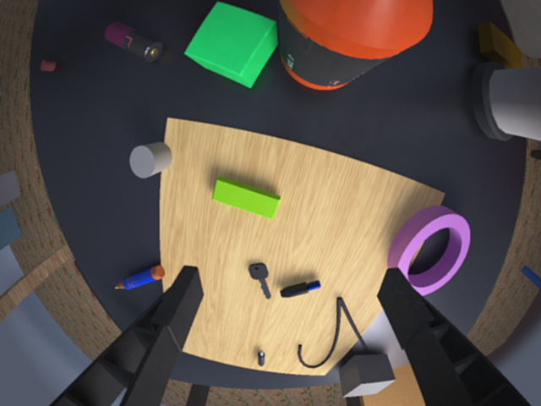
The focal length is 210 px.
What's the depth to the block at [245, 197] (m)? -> 0.173 m.
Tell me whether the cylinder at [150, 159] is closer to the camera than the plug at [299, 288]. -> Yep.
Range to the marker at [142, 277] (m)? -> 0.209 m.
